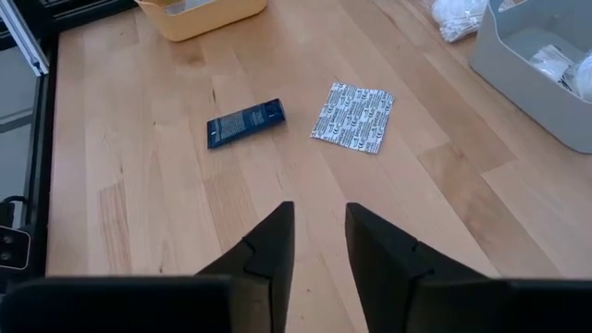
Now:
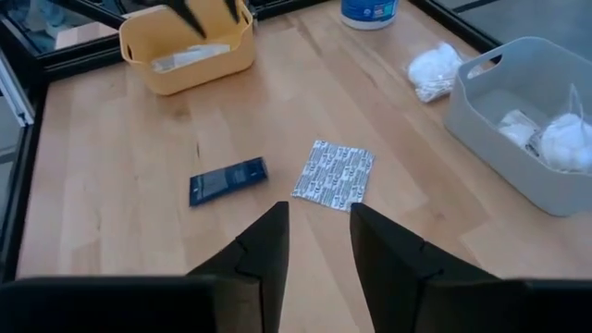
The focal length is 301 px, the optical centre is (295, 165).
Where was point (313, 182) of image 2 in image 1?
[331, 124]
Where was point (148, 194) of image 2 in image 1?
[167, 139]
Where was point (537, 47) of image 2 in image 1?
out of view
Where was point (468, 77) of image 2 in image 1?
[499, 10]
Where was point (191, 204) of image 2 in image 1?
[210, 147]
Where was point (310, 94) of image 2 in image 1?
[327, 37]
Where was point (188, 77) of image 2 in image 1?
[200, 21]
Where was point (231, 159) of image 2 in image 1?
[248, 102]
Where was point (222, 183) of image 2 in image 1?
[240, 125]
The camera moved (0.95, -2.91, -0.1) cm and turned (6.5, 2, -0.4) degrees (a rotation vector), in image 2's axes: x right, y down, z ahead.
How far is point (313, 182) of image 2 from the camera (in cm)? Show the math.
In image 1: (331, 124)
Lens distortion: small
Corrected for the turn = (331, 124) rotated by (-6.5, -2, 0.4) degrees = (320, 159)
Disparity in y = 159 − 182 = -23 px
Pixels from centre = 159 − 165 = -6 px
Depth = (focal length × move down − pixels from centre × move ahead) ÷ disparity = (301 × (-2.91) − (-6) × (-0.1)) ÷ (-23) = (-875.91 − 0.6) ÷ (-23) = -876.51 ÷ (-23) = 38.1 cm
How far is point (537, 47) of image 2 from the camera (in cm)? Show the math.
In image 1: out of view, so can't triangulate
Depth ≈ 37.8 cm
